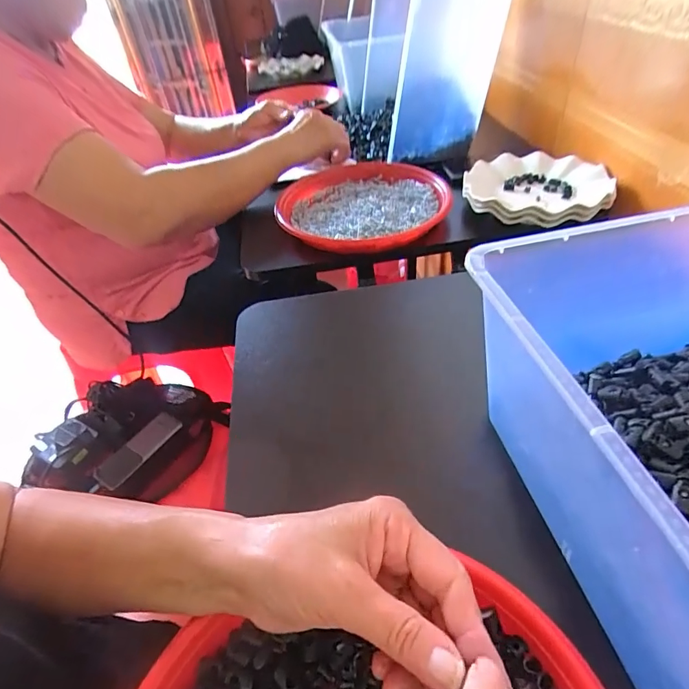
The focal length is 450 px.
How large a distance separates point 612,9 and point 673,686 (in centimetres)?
75.8

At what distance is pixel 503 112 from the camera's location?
2.957 ft

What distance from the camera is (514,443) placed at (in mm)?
319

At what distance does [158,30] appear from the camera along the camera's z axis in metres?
1.842

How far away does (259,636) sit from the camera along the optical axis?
251mm

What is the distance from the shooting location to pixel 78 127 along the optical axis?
1.896 feet

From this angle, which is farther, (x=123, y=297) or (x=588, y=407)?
(x=123, y=297)

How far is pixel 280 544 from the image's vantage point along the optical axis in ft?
0.682

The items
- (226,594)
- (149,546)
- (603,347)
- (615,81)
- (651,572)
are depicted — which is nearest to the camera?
(651,572)

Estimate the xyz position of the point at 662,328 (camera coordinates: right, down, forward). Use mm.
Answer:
(256, -13, 357)

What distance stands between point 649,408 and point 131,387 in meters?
0.727

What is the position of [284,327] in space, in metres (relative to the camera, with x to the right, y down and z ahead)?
(-0.065, -0.019, 0.492)

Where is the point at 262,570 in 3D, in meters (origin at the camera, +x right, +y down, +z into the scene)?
(-0.038, 0.104, 0.207)

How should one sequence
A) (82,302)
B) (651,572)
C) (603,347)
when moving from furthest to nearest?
(82,302) → (603,347) → (651,572)

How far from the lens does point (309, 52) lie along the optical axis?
1.382m

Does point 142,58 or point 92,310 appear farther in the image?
point 142,58

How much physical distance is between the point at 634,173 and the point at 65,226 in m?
0.814

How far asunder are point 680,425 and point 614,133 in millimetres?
519

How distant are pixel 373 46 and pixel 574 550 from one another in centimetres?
95.1

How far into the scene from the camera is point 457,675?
173 millimetres

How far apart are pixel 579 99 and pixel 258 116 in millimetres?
558

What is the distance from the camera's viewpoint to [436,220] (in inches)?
22.79

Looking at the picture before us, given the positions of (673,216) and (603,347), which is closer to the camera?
(673,216)
